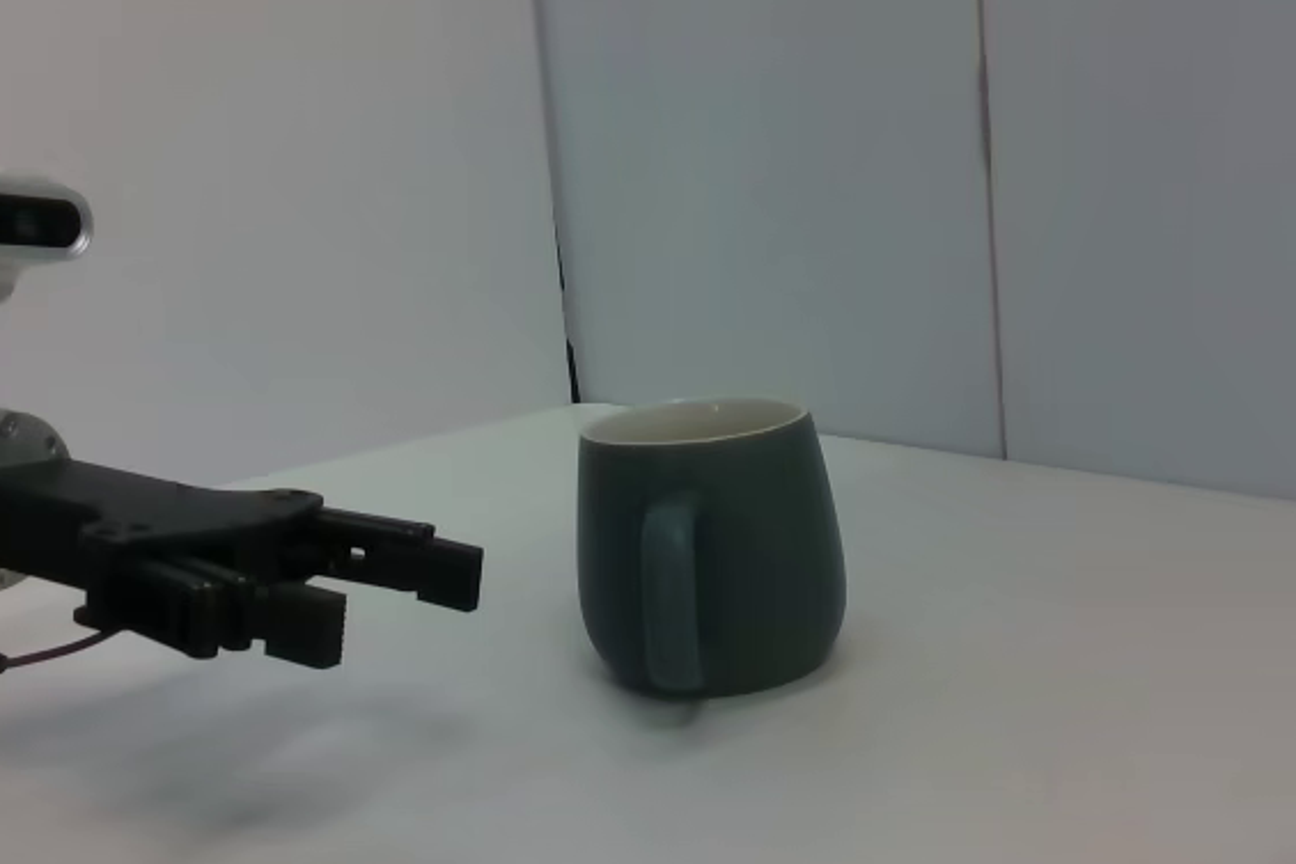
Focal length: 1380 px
Question: Find the true width of the cup.
[1] 5.3cm [2] 9.3cm
Answer: [2]

Question: what is distance of the cup to the camera
[1] 80.7cm [2] 142.1cm [3] 250.1cm [4] 45.8cm
Answer: [4]

